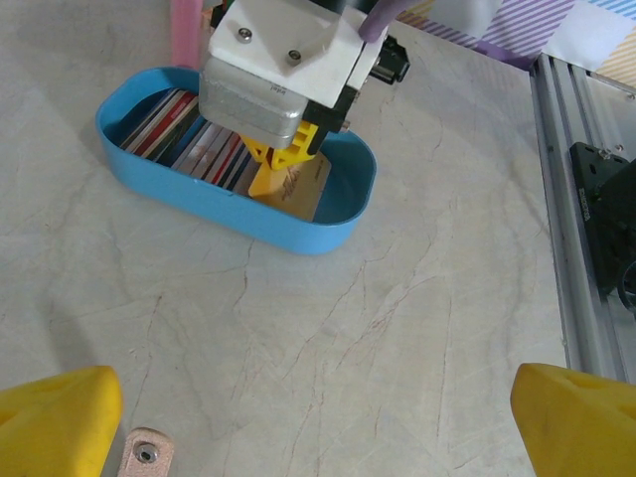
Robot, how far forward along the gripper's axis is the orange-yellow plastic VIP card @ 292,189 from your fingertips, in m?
0.199 metres
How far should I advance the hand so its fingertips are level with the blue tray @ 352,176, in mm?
231 millimetres
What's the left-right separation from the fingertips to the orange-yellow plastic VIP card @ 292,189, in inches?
0.6 inches left
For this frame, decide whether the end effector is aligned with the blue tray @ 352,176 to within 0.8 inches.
nope
